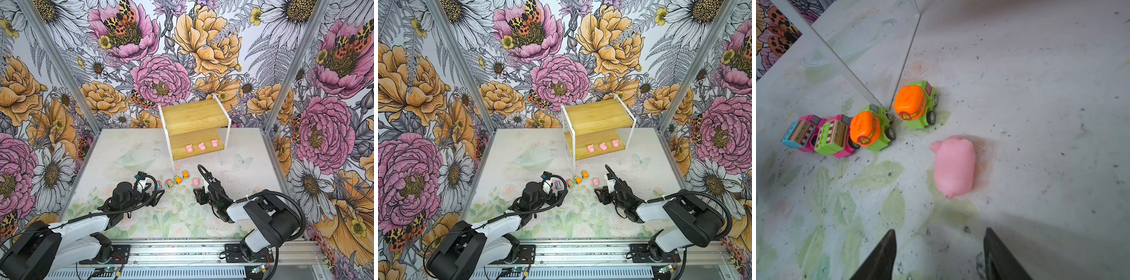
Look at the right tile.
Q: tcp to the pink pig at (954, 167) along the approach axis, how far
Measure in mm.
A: 30mm
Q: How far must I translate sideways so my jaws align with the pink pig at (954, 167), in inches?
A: right: 0.4in
